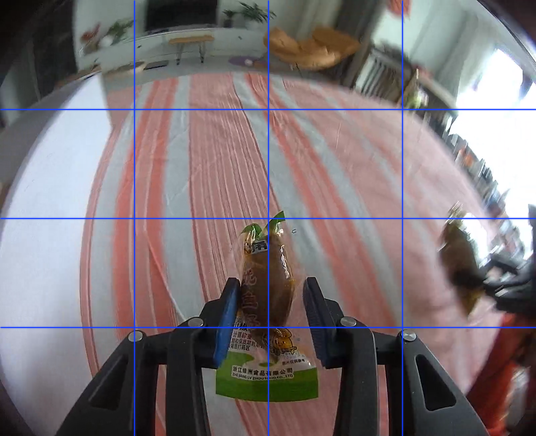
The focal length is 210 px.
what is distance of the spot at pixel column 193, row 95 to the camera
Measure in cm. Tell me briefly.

Depth: 28.8 cm.

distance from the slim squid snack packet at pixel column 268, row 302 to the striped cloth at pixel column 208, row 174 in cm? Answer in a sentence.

It's about 15.3 cm.

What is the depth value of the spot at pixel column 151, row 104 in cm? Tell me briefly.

Maybe 26.0 cm.

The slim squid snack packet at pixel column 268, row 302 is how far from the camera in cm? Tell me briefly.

Roughly 11.7 cm from the viewpoint.

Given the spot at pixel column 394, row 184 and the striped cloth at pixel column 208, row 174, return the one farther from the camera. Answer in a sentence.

The spot at pixel column 394, row 184 sits farther back.

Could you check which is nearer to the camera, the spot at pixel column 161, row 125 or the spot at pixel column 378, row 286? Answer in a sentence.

That's the spot at pixel column 378, row 286.

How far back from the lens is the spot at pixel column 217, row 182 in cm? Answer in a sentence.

It's 20.8 cm away.

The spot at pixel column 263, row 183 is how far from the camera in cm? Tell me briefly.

Roughly 22.0 cm from the viewpoint.

